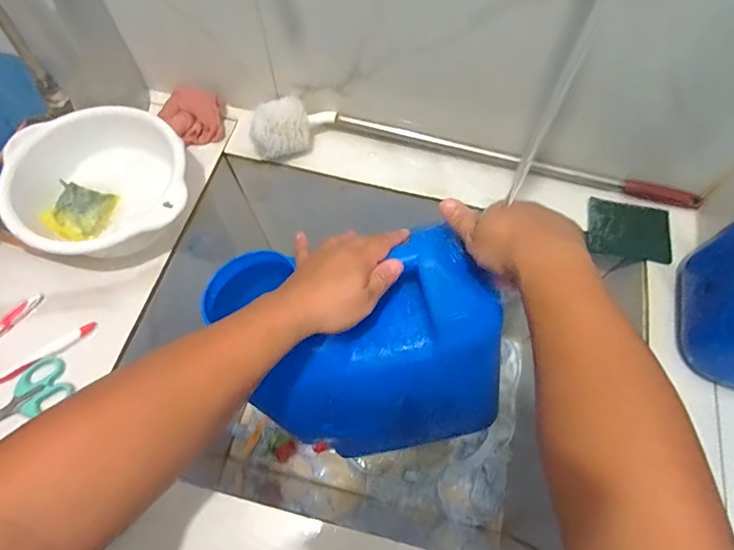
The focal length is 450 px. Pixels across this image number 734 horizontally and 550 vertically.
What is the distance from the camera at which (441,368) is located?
19.82 inches

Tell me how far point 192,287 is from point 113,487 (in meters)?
0.369

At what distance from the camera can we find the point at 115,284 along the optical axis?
0.556 meters

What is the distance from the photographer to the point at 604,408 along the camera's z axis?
0.819 ft

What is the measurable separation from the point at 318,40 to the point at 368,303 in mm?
340

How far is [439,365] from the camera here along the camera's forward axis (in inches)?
19.68

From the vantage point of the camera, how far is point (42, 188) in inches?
22.41

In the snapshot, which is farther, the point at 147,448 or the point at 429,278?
the point at 429,278

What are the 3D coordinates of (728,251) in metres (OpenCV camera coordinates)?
(0.382, -0.025, 0.474)

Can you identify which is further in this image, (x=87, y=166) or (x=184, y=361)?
(x=87, y=166)

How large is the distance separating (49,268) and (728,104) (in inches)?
31.92

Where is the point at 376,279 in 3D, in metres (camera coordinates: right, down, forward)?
(0.009, 0.004, 0.447)

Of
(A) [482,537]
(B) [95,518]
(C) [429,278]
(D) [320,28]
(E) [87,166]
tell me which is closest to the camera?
(B) [95,518]

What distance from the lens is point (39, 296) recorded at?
0.536 metres

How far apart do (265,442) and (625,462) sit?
725 millimetres

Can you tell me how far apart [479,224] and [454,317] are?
10.7cm

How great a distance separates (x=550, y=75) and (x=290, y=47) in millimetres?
317

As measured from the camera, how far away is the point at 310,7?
0.512 m

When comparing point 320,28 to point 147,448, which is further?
point 320,28

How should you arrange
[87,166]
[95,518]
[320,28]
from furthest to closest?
[87,166] → [320,28] → [95,518]

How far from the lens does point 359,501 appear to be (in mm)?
816

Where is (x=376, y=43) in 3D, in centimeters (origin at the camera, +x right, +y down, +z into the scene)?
(1.1, -26.8, 51.9)

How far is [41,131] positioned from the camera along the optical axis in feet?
1.811
